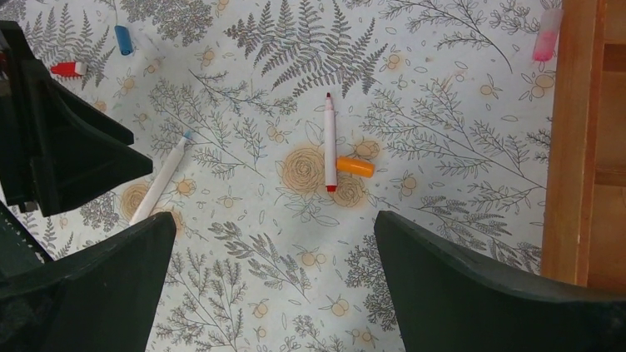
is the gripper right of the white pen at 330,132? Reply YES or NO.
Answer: NO
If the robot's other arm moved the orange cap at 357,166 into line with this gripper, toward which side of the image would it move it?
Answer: left
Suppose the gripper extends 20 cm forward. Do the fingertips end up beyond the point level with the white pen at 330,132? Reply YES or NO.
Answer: YES
